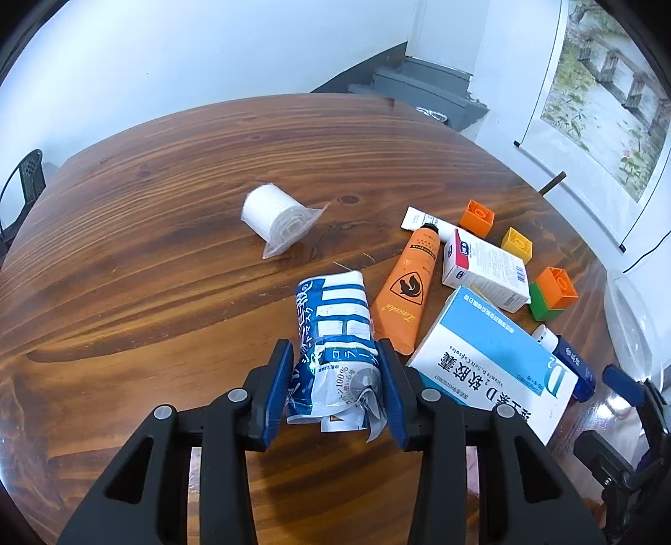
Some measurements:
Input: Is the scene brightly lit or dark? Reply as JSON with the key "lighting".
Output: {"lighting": "bright"}
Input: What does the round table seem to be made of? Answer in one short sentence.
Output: The table seems to be made of wood.
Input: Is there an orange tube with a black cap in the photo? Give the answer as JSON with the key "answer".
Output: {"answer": "yes"}
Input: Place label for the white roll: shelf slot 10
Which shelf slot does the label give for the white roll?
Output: Shelf slot 10
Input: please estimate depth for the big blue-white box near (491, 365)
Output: 10.6cm
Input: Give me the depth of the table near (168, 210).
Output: 21.6cm
